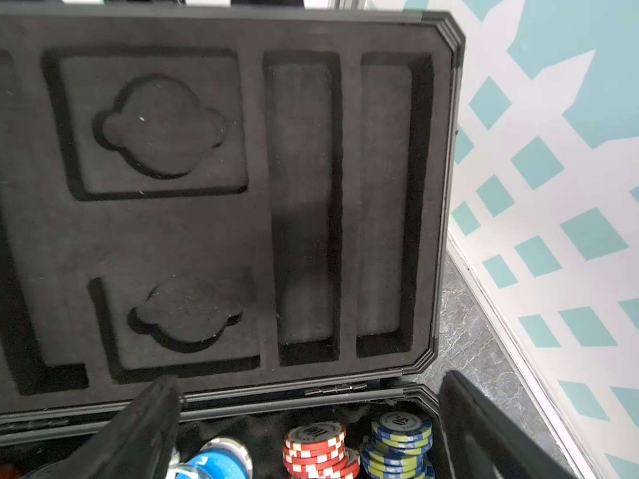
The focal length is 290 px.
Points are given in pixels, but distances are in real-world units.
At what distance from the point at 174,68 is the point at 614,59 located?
24.8cm

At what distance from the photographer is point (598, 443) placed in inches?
11.06

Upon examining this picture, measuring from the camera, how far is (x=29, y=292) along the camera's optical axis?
0.172 m

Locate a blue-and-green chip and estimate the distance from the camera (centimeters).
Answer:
(401, 421), 20.8 centimeters

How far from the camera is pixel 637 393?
23.3cm

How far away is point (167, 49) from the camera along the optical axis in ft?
0.466

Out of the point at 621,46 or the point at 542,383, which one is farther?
the point at 542,383

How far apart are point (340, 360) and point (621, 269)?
0.662 feet

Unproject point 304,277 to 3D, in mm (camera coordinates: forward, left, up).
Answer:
(198, 10, -24)

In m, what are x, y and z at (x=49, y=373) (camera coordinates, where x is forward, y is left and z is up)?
(0.181, 0.174, -0.081)

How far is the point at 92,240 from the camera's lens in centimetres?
15.5

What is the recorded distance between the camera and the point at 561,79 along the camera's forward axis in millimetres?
200

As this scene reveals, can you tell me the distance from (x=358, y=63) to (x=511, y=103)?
15.4cm

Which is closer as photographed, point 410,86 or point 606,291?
point 410,86

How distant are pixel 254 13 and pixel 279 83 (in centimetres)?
3.4

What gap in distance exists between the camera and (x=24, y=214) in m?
0.162

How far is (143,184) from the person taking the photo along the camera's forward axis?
0.160m

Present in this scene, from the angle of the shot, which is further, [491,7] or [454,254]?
[454,254]

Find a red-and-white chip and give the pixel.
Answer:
(313, 431)
